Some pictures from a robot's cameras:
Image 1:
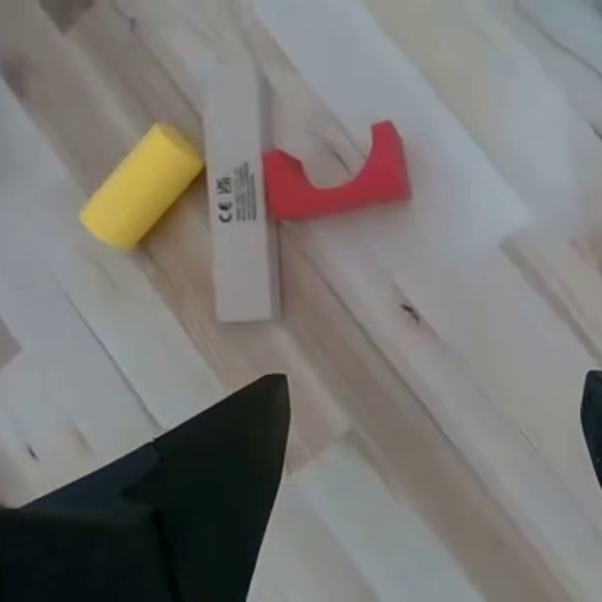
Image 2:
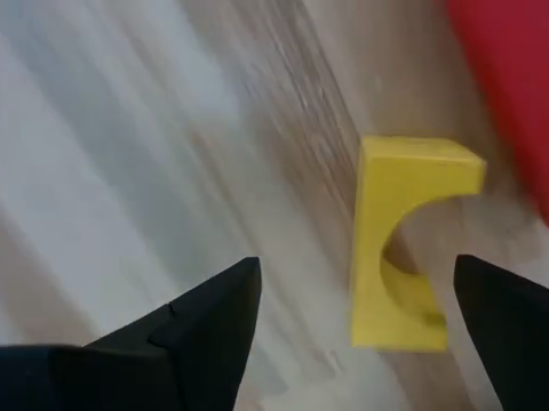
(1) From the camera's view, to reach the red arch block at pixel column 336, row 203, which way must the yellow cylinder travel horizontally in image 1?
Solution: Right
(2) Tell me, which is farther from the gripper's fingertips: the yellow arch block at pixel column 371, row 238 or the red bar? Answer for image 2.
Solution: The red bar
